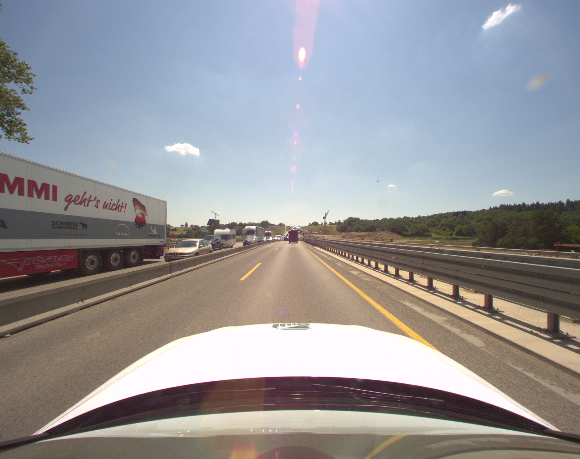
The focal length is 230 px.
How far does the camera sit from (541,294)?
3.42 metres

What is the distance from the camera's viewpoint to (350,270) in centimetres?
1014

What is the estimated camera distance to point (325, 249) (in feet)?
81.9

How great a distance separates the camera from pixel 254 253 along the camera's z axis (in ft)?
71.7

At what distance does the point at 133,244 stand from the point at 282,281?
9.03 meters

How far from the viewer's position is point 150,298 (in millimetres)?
5882

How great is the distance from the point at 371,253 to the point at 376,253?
0.51 meters

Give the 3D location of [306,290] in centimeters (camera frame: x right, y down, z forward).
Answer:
(47, 169, 650)

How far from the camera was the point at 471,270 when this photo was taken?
4.68m

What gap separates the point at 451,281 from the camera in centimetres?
521

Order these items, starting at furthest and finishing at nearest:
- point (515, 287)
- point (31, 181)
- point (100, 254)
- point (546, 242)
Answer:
1. point (546, 242)
2. point (100, 254)
3. point (31, 181)
4. point (515, 287)

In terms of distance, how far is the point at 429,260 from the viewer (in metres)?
6.07

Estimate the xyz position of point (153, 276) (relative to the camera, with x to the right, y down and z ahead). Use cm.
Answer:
(-452, 153, 770)

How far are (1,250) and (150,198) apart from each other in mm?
7489

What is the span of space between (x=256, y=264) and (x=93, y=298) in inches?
307

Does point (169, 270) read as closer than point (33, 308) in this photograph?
No

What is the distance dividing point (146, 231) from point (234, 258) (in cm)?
557

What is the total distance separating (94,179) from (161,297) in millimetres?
7206

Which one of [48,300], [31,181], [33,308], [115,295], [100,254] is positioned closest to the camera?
[33,308]

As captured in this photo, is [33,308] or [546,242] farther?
[546,242]

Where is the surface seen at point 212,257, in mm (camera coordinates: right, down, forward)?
(-4545, 1634, 13609)

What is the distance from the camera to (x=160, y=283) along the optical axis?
7.82m
